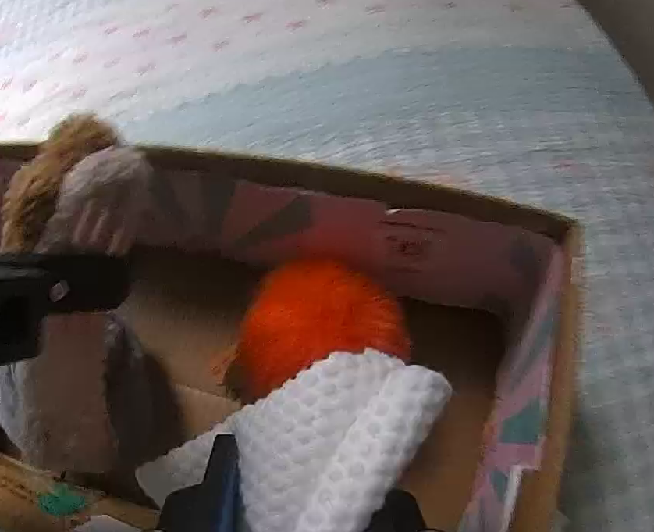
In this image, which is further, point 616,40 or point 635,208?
point 616,40

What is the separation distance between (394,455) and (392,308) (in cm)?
10.5

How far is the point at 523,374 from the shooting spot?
0.565 feet

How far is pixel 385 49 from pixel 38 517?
0.35 meters

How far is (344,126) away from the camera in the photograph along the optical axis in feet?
0.96

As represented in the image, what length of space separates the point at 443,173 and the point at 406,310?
92mm

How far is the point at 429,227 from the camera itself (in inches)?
6.97

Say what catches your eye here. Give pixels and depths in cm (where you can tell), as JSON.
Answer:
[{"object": "orange ball", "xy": [325, 320], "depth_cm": 19.1}, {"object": "white waffle cloth", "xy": [340, 430], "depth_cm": 10.9}, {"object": "plush toy", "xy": [83, 187]}]

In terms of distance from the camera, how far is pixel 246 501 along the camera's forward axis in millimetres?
102

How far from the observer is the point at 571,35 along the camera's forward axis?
0.32m

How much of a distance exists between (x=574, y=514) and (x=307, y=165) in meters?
0.21

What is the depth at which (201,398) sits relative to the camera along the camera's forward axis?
0.23 metres

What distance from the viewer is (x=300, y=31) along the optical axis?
33.1cm

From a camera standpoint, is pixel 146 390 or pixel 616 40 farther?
pixel 616 40

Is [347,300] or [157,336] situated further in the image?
[157,336]

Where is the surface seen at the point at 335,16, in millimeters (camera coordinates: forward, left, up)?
(336, -10, 194)

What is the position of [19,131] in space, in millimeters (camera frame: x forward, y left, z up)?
(328, 251, 120)

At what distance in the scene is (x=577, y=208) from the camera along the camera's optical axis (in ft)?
0.86
